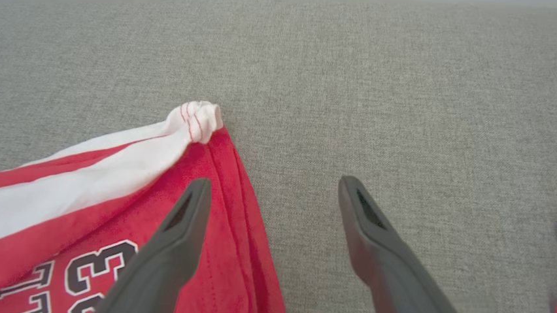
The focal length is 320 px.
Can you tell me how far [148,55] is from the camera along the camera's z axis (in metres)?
0.211

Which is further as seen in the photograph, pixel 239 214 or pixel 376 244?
pixel 239 214

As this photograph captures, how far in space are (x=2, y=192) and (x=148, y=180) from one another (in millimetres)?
66

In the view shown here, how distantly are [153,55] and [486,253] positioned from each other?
22.0 centimetres

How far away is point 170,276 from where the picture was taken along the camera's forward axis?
7.5cm

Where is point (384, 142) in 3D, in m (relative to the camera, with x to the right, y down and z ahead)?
(0.057, -0.008, 0.172)

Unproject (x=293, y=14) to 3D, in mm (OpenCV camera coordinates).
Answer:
(11, -103, 231)

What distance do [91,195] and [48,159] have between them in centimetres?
4.5

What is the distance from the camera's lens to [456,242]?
0.484 feet

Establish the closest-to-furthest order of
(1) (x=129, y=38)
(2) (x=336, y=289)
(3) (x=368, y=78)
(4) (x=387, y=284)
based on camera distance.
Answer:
1. (4) (x=387, y=284)
2. (2) (x=336, y=289)
3. (3) (x=368, y=78)
4. (1) (x=129, y=38)

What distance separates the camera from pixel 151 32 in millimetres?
224

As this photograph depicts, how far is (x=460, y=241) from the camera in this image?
148mm

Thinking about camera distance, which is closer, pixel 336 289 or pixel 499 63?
pixel 336 289

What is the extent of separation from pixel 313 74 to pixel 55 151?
0.500 feet

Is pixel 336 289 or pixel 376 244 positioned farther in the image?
pixel 336 289

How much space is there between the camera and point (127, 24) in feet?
0.760

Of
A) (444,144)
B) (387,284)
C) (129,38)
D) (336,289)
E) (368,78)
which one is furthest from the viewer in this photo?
(129,38)

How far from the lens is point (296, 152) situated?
0.559ft

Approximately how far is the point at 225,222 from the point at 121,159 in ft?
0.187

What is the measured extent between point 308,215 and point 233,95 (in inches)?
3.32

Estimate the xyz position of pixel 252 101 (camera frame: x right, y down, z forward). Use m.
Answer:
(-0.015, -0.032, 0.188)

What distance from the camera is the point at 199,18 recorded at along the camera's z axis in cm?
23.3

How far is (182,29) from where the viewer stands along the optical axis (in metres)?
0.225
